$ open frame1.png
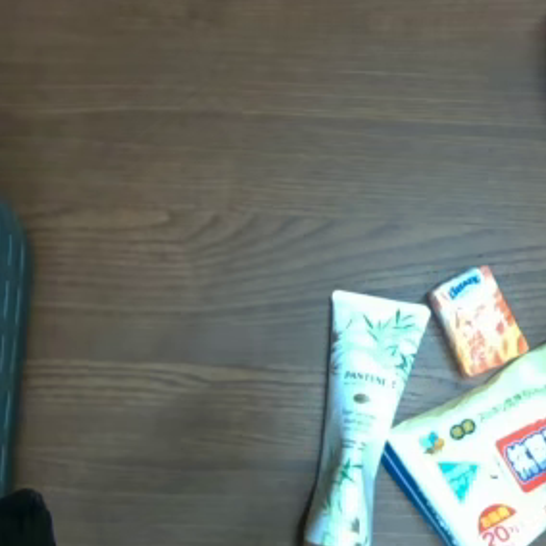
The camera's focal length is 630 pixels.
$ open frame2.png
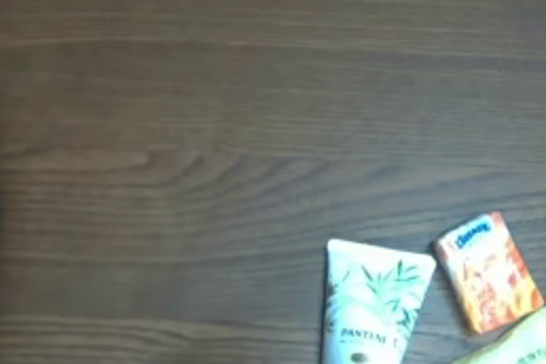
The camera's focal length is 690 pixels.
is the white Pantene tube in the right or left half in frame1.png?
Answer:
right
